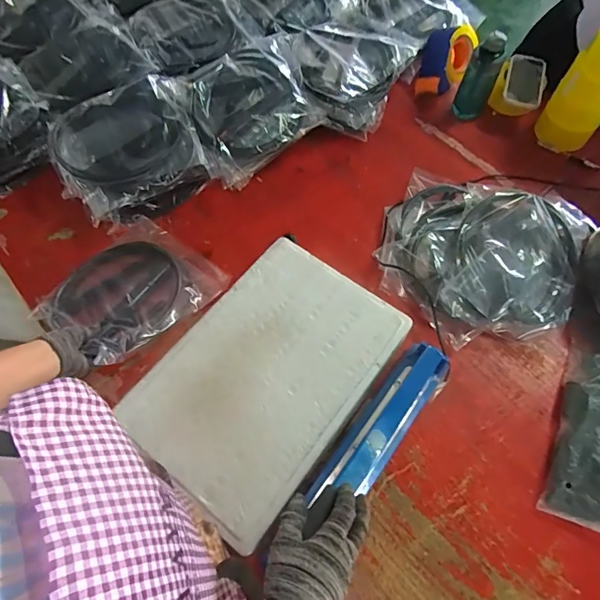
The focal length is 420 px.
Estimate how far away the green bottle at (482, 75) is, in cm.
94.1
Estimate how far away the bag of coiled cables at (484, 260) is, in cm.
77.3
